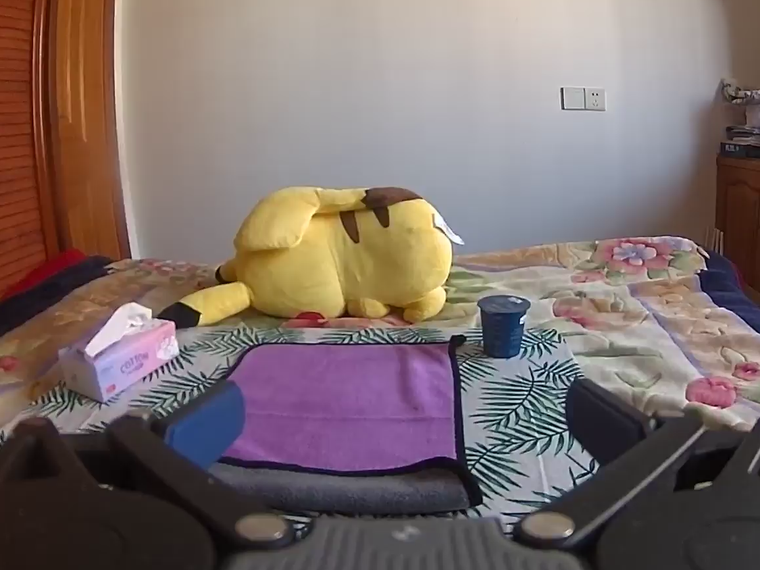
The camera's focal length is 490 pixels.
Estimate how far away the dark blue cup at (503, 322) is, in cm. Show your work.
True size ~ 7.7 cm
Opposite edges: (503, 295), (503, 357)
Size in the image = 357 - 295 = 62 px
Depth = focal length * true size / size in the image = 490 * 7.7 / 62 = 60.9 cm
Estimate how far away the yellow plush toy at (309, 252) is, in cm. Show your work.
True size ~ 20.3 cm
Opposite edges: (308, 187), (311, 310)
Size in the image = sqrt((311 - 308)**2 + (310 - 187)**2) = 123 px
Depth = focal length * true size / size in the image = 490 * 20.3 / 123 = 80.9 cm
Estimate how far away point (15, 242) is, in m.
0.757
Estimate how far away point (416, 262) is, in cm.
75.4
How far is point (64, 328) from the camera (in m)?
0.660
